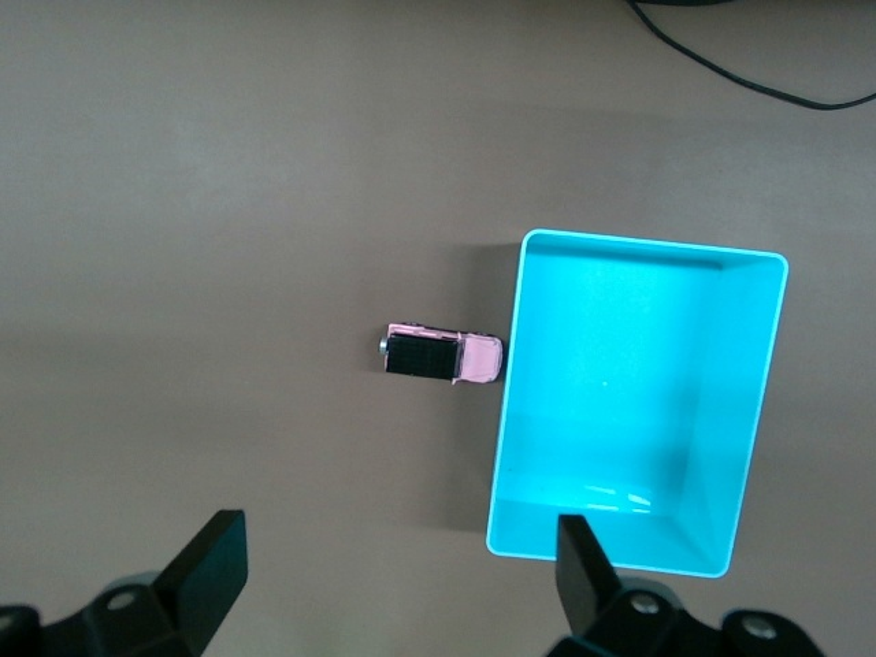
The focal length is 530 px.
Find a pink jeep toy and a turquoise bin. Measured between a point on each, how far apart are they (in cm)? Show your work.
Pink jeep toy: pixel (438, 355), depth ≈ 54.6 cm
Turquoise bin: pixel (746, 409), depth ≈ 48.5 cm
Offset in the image plane ≈ 28.9 cm
Depth offset = 54.6 - 48.5 = 6.1 cm
Distance = √(offset in the image plane² + depth offset²) = √(28.9² + 6.1²) = 29.5 cm
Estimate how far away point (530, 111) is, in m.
0.529
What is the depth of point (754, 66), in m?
0.514
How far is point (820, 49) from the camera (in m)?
0.509
